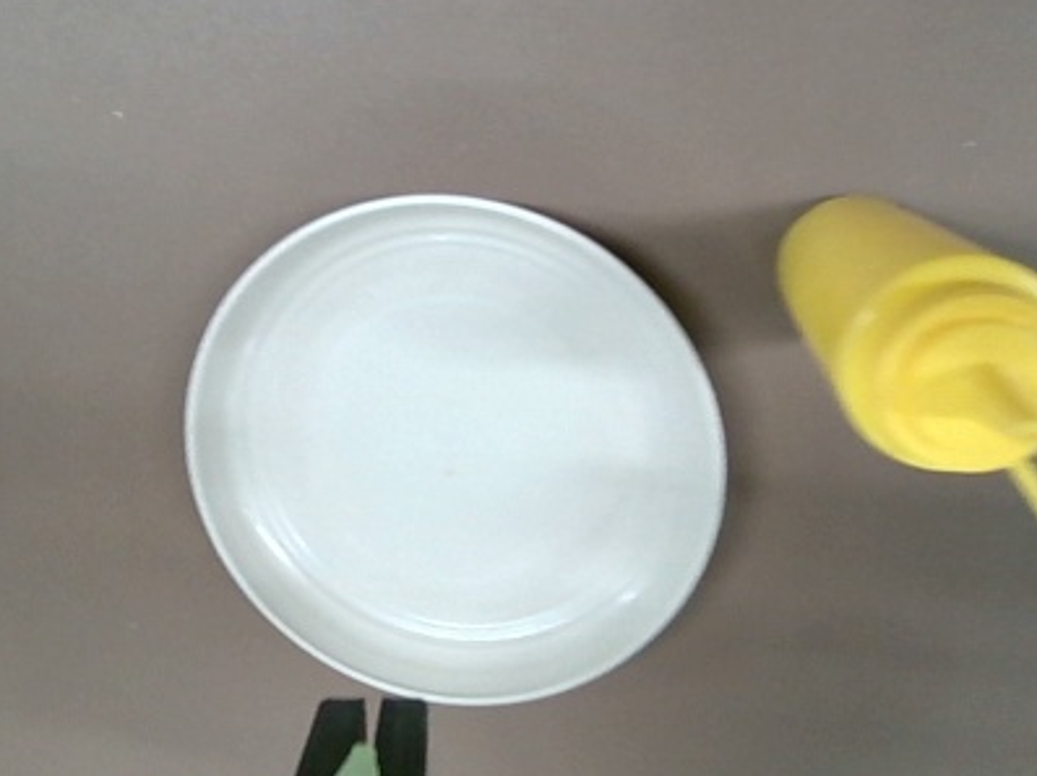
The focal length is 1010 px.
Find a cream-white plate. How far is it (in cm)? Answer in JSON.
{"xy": [454, 436], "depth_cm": 38.3}
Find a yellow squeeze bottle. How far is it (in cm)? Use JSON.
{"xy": [947, 345], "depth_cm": 20.0}
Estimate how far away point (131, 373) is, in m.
0.412
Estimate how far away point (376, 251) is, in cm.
36.0
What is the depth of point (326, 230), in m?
0.353
